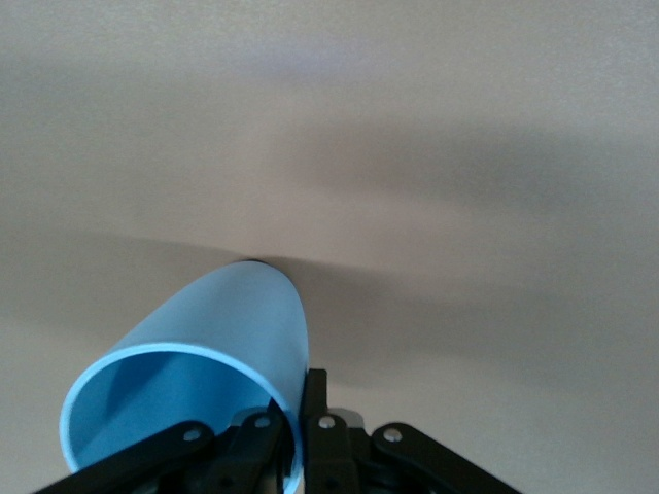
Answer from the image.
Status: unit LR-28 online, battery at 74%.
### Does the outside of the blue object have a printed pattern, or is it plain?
The outside of the blue object is plain, with no printed pattern.

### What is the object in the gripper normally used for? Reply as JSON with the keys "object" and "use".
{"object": "cup", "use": "holding drinks"}

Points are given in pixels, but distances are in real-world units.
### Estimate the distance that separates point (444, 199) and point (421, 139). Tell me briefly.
The distance is about 0.032 m.

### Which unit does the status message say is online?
The status message says unit LR-28 is online.

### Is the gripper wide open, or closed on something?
The gripper is closed on the wall of the blue cup.

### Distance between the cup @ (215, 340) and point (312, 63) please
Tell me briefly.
I'd say 0.125 m.

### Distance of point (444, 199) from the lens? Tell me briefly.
Roughly 0.199 m from the viewpoint.

